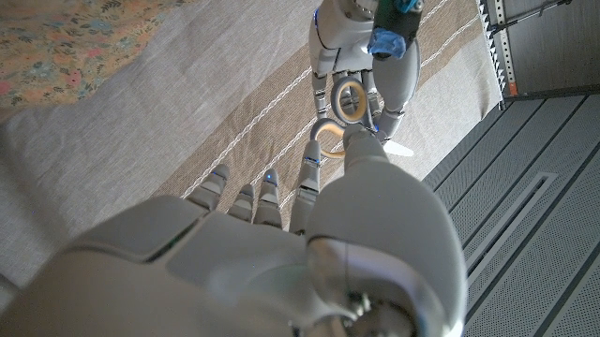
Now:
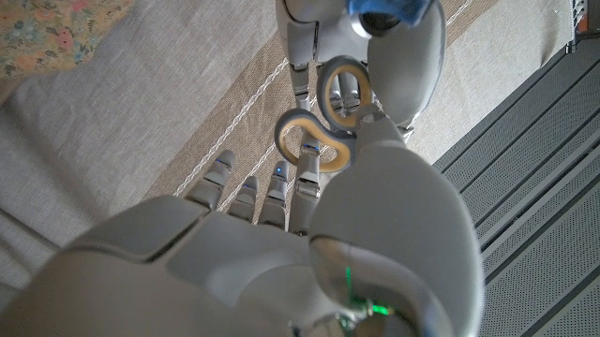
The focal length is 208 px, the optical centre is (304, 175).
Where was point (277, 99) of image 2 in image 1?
[261, 137]
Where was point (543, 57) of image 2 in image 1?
[482, 112]
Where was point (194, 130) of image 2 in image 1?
[181, 162]
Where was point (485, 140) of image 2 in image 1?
[450, 181]
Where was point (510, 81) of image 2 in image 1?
[459, 130]
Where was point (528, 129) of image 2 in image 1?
[484, 172]
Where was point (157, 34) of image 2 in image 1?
[156, 78]
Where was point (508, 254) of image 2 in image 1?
[483, 288]
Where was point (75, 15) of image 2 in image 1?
[88, 60]
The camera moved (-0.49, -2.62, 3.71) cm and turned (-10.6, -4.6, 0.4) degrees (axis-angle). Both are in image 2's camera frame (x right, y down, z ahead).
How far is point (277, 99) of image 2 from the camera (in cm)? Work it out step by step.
In image 1: (261, 137)
Lens distortion: small, but non-square pixels can throw off triangulation
Estimated depth ≈ 51.4 cm
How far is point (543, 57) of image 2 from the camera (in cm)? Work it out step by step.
In image 1: (482, 112)
Lens distortion: small, but non-square pixels can throw off triangulation
Estimated depth ≈ 66.1 cm
